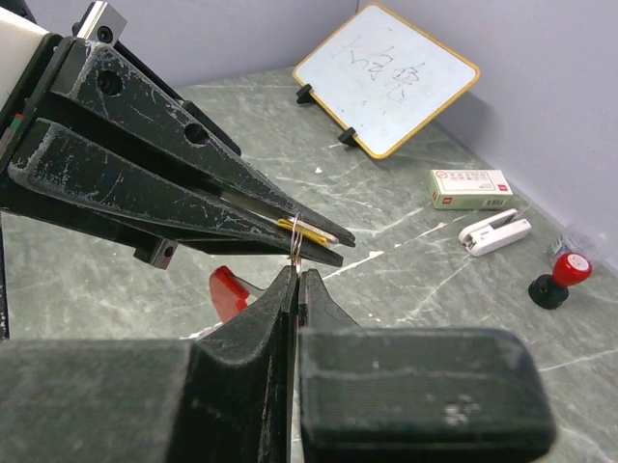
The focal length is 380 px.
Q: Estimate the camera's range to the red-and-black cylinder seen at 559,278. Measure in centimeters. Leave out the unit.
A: 44.5
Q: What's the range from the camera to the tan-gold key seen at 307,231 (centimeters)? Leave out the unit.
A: 15.9
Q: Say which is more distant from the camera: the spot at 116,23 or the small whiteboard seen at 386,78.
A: small whiteboard seen at 386,78
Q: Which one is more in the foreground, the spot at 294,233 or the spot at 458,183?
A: spot at 294,233
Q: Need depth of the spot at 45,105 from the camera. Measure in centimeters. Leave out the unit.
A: 11.9
